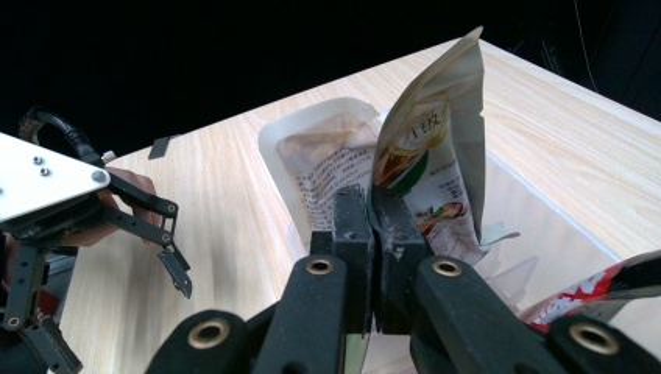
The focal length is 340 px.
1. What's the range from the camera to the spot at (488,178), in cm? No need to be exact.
23
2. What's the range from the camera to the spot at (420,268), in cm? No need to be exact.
7
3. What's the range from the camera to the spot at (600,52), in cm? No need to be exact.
113
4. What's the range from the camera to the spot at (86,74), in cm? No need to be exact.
75
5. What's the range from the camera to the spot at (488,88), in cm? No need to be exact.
44
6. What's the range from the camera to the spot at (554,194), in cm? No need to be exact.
31
